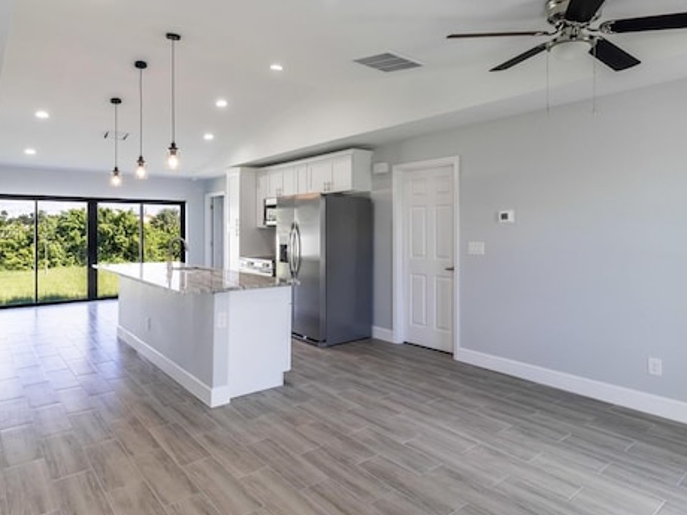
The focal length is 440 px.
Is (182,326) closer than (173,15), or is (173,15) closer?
(173,15)

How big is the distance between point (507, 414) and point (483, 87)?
2.63 metres

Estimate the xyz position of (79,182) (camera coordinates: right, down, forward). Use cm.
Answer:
(-479, -135, 758)

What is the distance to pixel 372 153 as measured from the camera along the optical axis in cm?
559

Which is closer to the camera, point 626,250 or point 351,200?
point 626,250

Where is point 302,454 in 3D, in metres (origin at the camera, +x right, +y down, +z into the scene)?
(-0.27, 1.21, 2.79)

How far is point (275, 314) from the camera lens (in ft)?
12.6

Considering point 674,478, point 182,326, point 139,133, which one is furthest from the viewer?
point 139,133

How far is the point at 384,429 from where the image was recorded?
3174 mm

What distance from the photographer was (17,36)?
10.9 feet

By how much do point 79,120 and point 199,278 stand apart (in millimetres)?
3079

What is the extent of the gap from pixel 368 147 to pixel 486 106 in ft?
6.10

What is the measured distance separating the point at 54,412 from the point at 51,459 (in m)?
0.74

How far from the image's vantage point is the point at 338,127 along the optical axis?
504 centimetres

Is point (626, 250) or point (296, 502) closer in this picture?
point (296, 502)

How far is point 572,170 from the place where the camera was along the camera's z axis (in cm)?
396

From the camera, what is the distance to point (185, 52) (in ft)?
12.2

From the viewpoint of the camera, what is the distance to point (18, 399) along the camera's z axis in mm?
3420

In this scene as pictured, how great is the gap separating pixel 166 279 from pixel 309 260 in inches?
76.2

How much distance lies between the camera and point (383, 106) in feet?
14.9

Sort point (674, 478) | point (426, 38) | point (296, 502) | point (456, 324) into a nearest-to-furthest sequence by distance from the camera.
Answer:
point (296, 502) → point (674, 478) → point (426, 38) → point (456, 324)

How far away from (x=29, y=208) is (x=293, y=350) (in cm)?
563

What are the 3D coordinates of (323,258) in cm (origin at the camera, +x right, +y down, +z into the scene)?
(-26, 1, 522)
